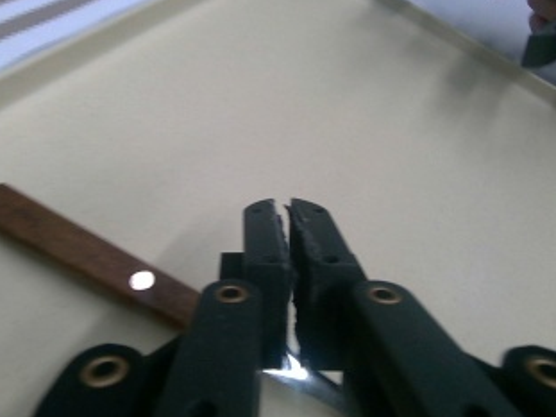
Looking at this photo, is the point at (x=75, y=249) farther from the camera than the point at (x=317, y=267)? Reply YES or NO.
YES
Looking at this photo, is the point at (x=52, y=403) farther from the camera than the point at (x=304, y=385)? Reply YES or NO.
NO
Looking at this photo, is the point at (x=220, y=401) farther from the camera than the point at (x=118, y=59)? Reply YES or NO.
NO
